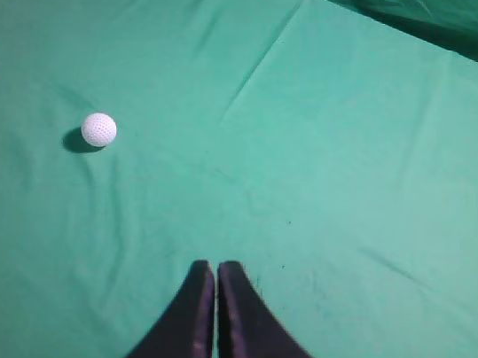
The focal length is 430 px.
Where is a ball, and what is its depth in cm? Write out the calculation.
Position in the image: (99, 126)
Opposite edges: (86, 117), (111, 142)
Size in pixels = √((111 - 86)² + (142 - 117)²) = 35 px
True size ≈ 4.0 cm
Depth = focal length × true size / size in pixels = 430 × 4.0 / 35 = 49.1 cm
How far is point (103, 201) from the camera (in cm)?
50.9
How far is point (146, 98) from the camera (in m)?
0.589
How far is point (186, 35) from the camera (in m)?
0.652
